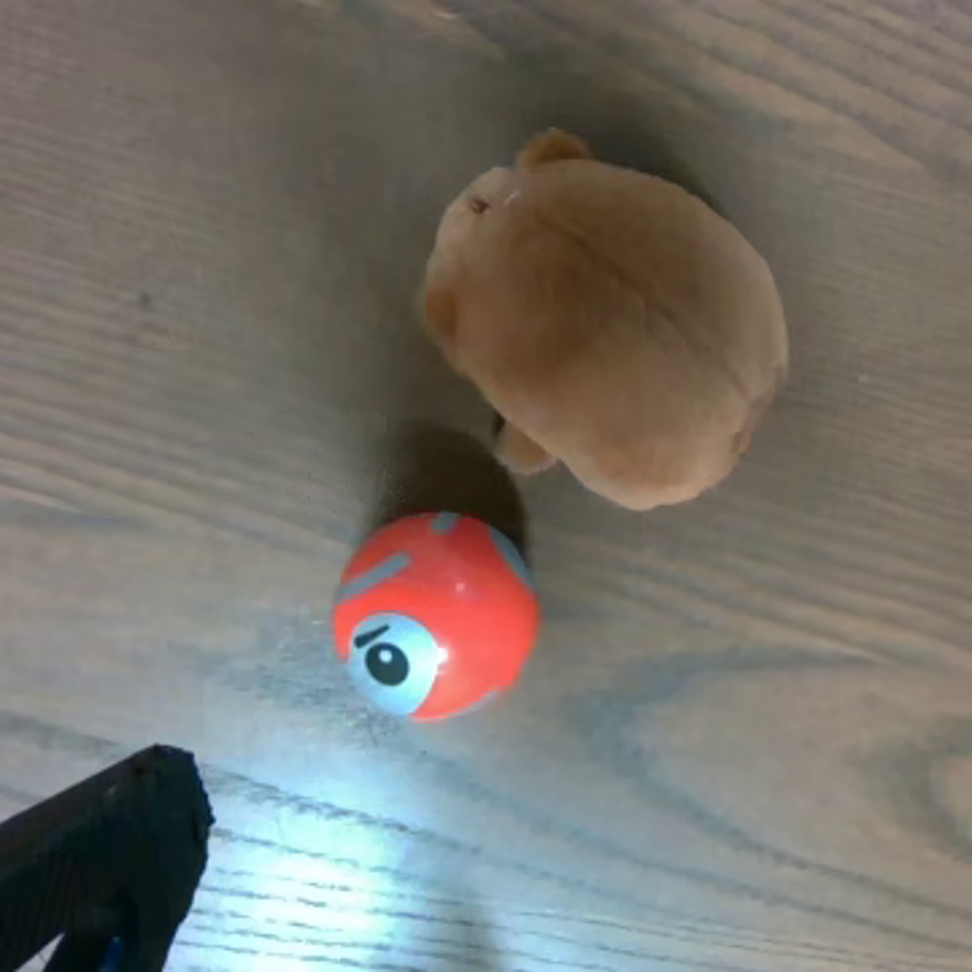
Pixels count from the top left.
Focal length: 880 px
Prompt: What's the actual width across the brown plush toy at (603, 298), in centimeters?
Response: 10.2 centimetres.

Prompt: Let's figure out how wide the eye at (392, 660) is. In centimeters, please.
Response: 2.3 centimetres.

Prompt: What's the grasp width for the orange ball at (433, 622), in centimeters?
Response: 5.5 centimetres.

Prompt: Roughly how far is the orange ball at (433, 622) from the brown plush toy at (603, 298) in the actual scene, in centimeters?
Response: 9.4 centimetres.

